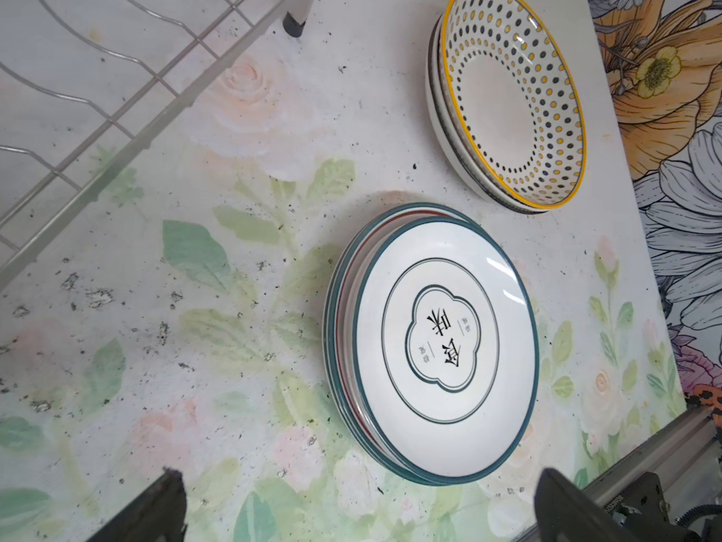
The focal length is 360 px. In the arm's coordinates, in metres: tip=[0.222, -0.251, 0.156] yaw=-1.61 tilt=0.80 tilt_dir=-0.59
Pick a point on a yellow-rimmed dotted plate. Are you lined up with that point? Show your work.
Yellow-rimmed dotted plate: pixel (514, 106)
Going straight down, the gripper lands at: (254, 418)
Offset right in the image ≈ 0.247 m
Offset up in the image ≈ 0.279 m
Image right, in the arm's axes = (cos(yaw), sin(yaw)) = (cos(-1.61), sin(-1.61)) = (-0.039, -0.999)
Image up, in the arm's axes = (-sin(yaw), cos(yaw)) = (0.999, -0.039)
Move = offset right * image right + offset up * image up = 0.247 * (-0.039, -0.999) + 0.279 * (0.999, -0.039) = (0.269, -0.258) m
Target = tip + move = (0.222, -0.251) + (0.269, -0.258) = (0.491, -0.509) m
Distance to move = sqrt(0.269^2 + (-0.258)^2) = 0.373 m
Lined up (within 0.02 m)? 0.373 >= 0.02, so no
